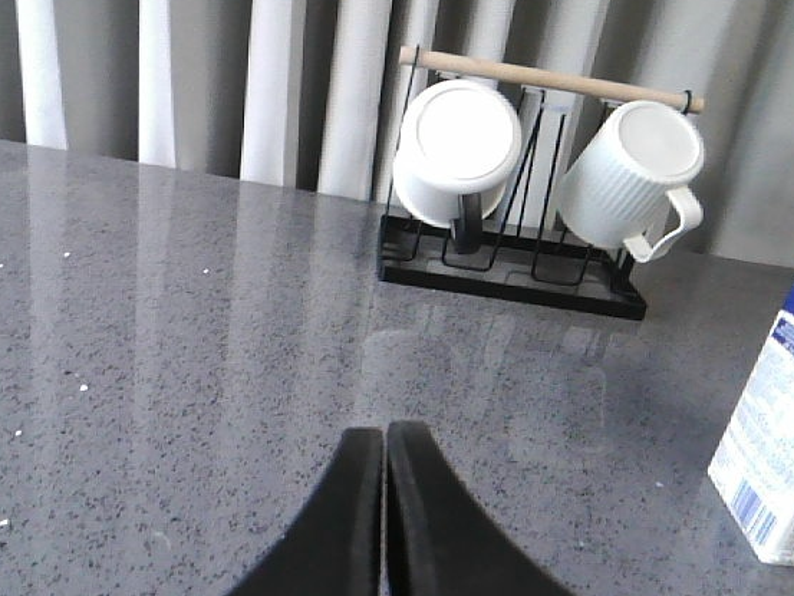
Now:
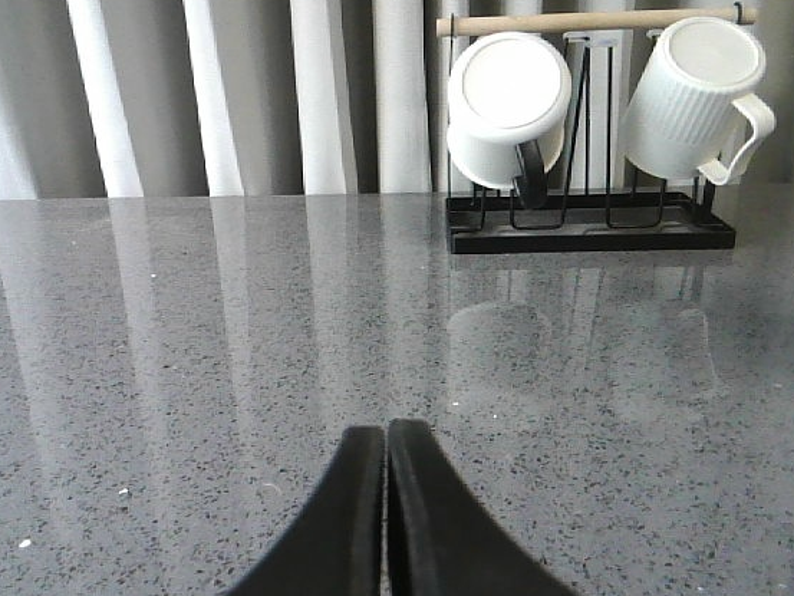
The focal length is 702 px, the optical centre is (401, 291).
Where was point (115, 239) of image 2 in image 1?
[29, 199]
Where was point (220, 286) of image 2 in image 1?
[137, 279]
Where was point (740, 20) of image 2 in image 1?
[687, 109]
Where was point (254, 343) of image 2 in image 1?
[165, 358]
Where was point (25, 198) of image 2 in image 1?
out of view
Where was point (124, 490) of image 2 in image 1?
[5, 521]
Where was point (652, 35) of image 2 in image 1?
[604, 102]
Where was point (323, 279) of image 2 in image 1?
[246, 289]
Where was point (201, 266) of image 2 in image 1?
[119, 251]
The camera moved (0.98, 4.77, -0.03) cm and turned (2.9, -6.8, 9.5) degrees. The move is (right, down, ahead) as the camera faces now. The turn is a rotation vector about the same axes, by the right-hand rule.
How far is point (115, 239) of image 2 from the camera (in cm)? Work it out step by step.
Match in image 1: (29, 199)
Lens distortion: small
Corrected for the turn = (29, 199) rotated by (-2.9, 6.8, -9.5) degrees = (124, 291)
Disparity in y = 291 - 239 = 52 px
Pixels from centre = 291 - 291 = 0 px
Depth = (focal length * move down - pixels from centre * move ahead) / disparity = (702 * 4.77 - 0 * (-0.03)) / 52 = (3348.54 - 0) / 52 = 3348.54 / 52 = 64.4 cm
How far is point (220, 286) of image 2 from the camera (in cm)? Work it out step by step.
Match in image 1: (137, 279)
Lens distortion: small
Corrected for the turn = (137, 279) rotated by (-2.9, 6.8, -9.5) degrees = (232, 350)
Disparity in y = 350 - 286 = 64 px
Pixels from centre = 350 - 291 = 59 px
Depth = (focal length * move down - pixels from centre * move ahead) / disparity = (702 * 4.77 - 59 * (-0.03)) / 64 = (3348.54 - (-1.77)) / 64 = 3350.31 / 64 = 52.3 cm
